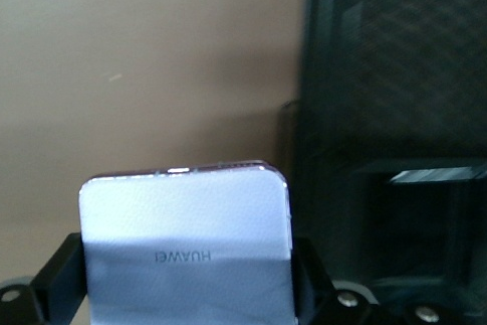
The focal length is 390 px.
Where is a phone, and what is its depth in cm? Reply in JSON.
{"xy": [187, 245], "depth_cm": 13.6}
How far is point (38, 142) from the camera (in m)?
0.36
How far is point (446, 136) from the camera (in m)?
0.37
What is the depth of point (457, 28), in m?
0.35
